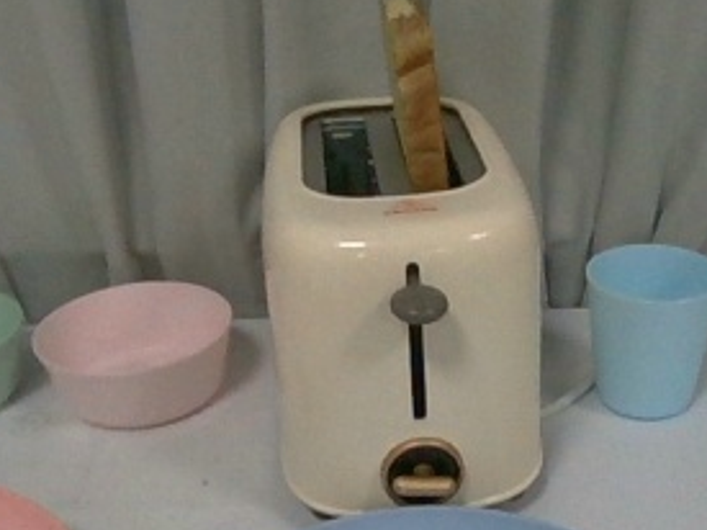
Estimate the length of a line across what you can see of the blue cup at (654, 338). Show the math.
Physical size ≈ 10.8 cm
Edges: (654, 245), (654, 418)
Apparent size = 418 - 245 = 173 px
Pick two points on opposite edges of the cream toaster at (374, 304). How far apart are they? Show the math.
Physical size ≈ 12.5 cm
Edges: (271, 311), (541, 295)
Apparent size = sqrt((541 - 271)^2 + (311 - 295)^2) = 270 px
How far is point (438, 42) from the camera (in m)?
0.591
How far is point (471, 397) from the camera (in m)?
0.477
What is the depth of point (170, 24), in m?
0.583
